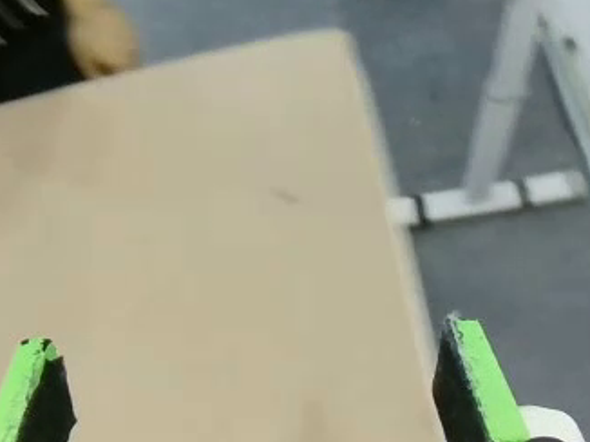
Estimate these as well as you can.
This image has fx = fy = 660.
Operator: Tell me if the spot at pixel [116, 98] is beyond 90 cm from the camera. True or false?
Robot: false
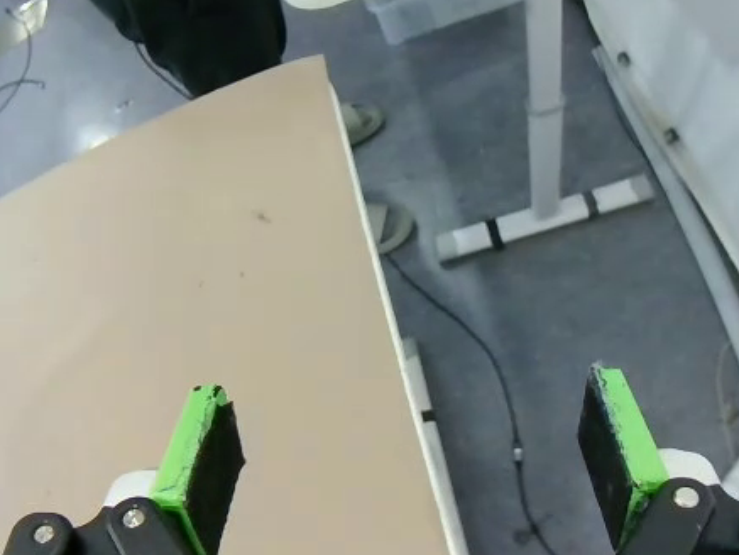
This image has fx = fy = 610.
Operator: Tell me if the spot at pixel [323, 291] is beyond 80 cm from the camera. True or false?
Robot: false
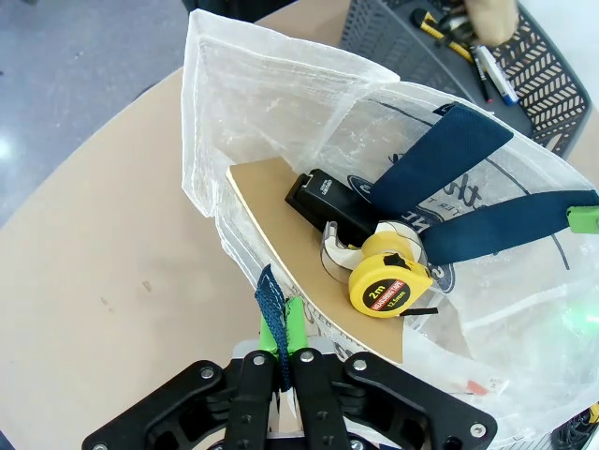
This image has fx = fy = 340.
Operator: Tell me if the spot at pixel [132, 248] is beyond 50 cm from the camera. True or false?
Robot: false
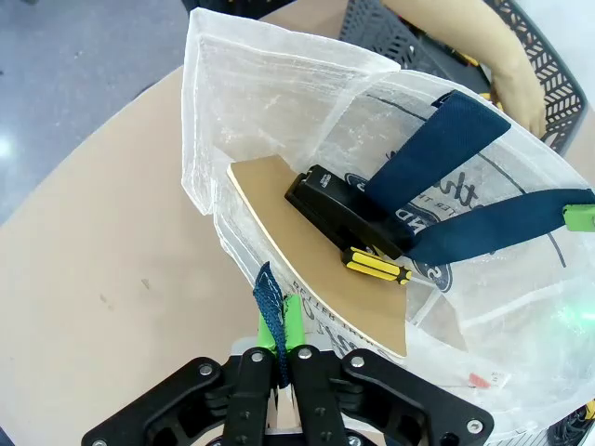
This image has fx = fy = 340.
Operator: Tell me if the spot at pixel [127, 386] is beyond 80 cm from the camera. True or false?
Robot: false
